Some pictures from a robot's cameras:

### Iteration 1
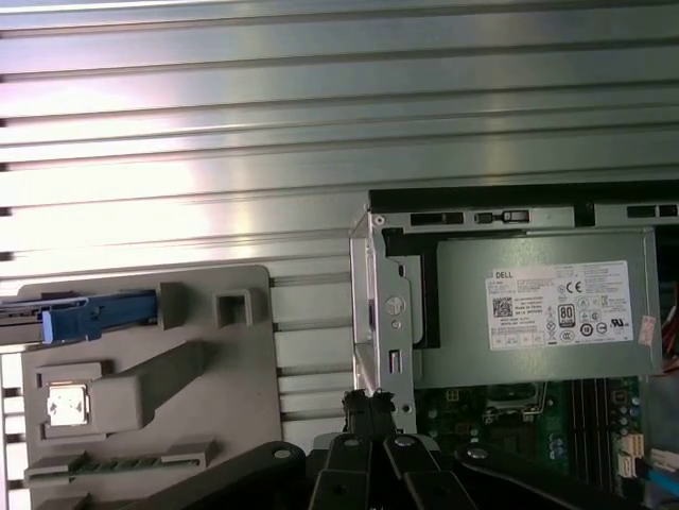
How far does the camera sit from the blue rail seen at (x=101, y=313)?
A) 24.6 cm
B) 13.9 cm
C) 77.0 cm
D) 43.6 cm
A
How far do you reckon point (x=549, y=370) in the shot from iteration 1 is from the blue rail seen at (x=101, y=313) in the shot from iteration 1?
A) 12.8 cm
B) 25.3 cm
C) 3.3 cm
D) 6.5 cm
B

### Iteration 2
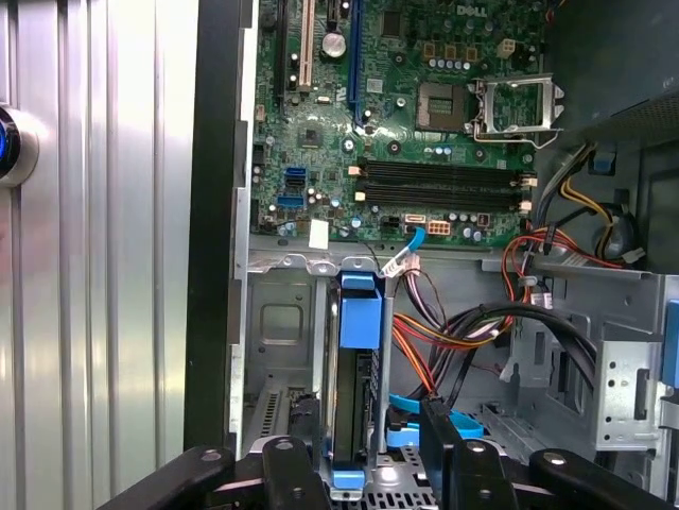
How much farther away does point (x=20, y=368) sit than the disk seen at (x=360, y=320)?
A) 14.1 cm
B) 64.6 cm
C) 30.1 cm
A
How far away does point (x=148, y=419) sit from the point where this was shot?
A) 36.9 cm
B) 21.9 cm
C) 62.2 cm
A
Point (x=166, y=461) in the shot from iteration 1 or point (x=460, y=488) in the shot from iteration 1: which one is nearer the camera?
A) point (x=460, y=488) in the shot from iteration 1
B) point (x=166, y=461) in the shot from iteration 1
A
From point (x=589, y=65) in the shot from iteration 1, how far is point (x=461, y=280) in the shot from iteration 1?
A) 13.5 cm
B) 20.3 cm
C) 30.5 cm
C

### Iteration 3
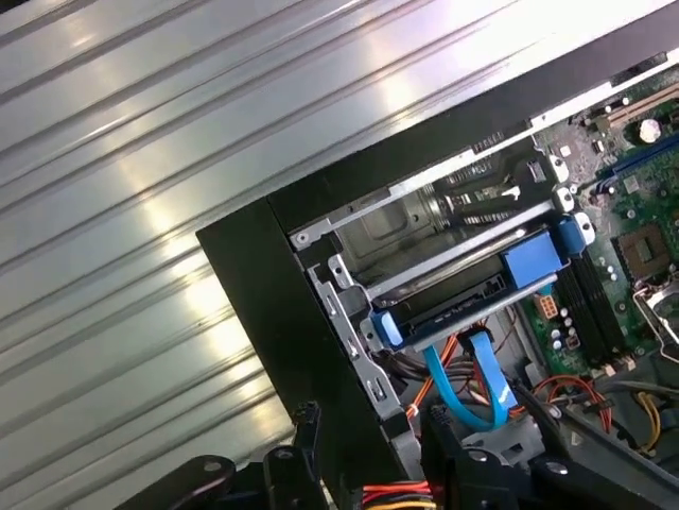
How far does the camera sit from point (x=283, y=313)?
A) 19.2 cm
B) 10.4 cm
A
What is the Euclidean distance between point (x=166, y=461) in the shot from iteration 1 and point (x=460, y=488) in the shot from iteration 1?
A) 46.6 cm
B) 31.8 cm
B
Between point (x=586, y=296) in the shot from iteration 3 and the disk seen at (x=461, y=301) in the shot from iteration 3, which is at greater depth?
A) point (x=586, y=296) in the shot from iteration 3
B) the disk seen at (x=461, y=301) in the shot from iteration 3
A

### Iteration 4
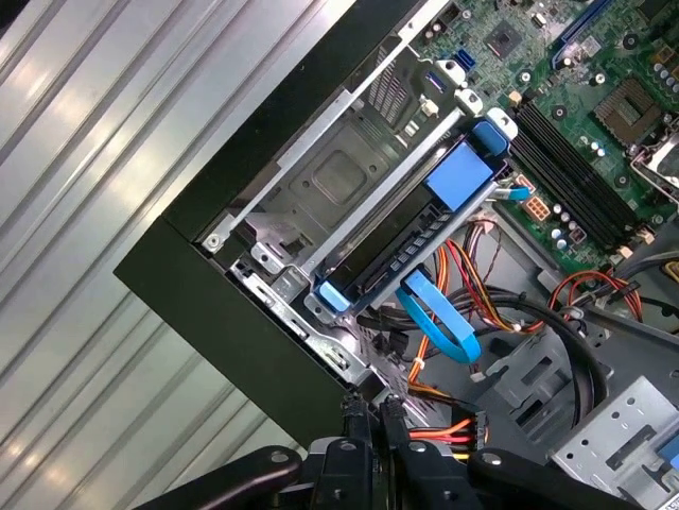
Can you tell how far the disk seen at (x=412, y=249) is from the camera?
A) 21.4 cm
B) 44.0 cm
A
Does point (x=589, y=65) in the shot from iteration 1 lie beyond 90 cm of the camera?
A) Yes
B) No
B
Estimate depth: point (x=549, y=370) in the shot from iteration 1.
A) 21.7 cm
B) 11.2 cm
A

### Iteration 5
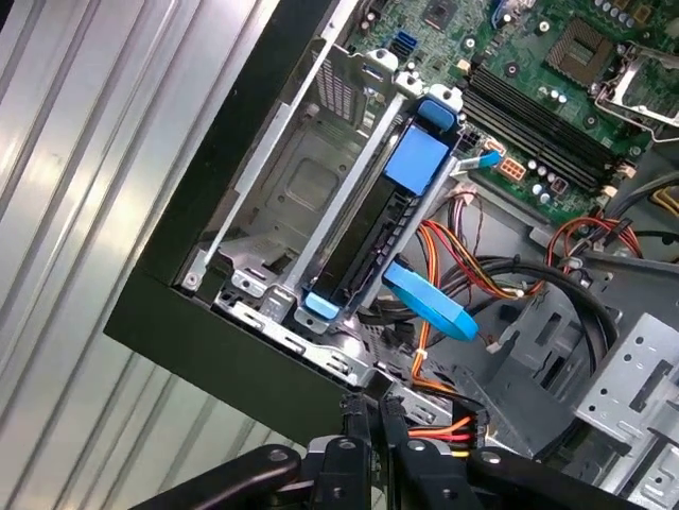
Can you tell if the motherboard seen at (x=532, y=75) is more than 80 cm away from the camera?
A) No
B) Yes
A

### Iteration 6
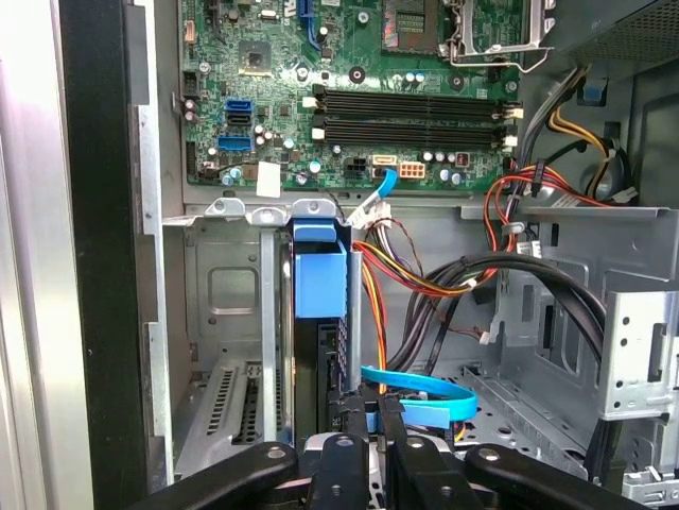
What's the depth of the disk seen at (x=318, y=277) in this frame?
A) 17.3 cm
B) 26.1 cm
A
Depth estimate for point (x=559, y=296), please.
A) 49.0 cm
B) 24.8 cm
B
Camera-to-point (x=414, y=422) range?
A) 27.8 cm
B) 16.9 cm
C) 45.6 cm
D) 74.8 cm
B
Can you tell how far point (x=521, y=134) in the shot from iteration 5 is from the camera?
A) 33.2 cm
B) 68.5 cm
A
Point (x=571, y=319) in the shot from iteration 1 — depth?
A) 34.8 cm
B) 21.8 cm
B
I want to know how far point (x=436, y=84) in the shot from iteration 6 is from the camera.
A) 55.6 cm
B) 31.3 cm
B
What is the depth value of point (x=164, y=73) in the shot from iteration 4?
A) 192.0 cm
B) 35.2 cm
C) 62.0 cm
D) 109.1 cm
B
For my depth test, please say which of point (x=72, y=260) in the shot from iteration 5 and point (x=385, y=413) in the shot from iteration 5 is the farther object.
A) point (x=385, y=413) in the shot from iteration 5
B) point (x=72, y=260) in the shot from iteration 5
B
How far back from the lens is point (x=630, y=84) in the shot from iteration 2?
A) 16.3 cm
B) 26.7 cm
B
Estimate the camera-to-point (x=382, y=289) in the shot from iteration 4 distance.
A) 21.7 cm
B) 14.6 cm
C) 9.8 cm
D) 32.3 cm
A
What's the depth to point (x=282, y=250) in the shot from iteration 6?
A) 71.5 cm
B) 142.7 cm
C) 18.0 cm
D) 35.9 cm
C
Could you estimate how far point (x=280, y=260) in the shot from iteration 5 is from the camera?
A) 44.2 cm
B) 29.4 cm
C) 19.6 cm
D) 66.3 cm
B
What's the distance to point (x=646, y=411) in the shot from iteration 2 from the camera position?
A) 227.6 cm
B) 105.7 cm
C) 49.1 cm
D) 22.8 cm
D
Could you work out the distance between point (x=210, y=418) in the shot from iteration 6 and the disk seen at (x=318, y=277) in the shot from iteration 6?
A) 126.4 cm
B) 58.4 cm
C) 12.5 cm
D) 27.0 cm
C
